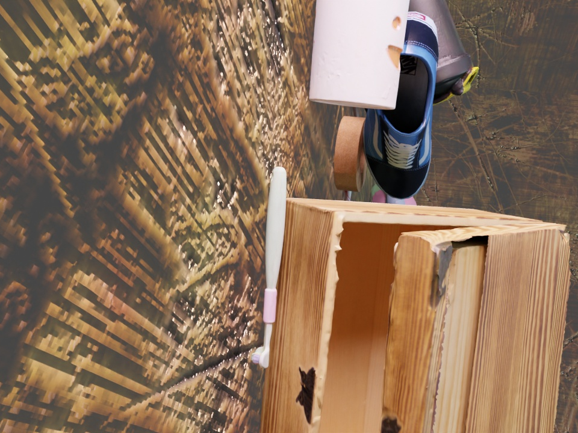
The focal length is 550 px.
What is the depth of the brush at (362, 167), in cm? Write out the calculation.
Edge pixels: (359, 108), (359, 192)
Physical span across the line of sight ≈ 11.6 cm
Span in pixels = 192 - 108 = 84 px
Distance from the camera = focal length * physical span / span in pixels = 550 * 11.6 / 84 = 76.0 cm
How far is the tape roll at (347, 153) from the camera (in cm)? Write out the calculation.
Edge pixels: (352, 116), (348, 191)
Physical span across the line of sight ≈ 9.5 cm
Span in pixels = sqrt((352 - 348)^2 + (191 - 116)^2) = 75 px
Distance from the camera = focal length * physical span / span in pixels = 550 * 9.5 / 75 = 69.7 cm
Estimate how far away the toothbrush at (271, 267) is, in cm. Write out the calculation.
Edge pixels: (281, 167), (261, 366)
Physical span across the line of sight ≈ 15.4 cm
Span in pixels = sqrt((281 - 261)^2 + (366 - 167)^2) = 200 px
Distance from the camera = focal length * physical span / span in pixels = 550 * 15.4 / 200 = 42.4 cm
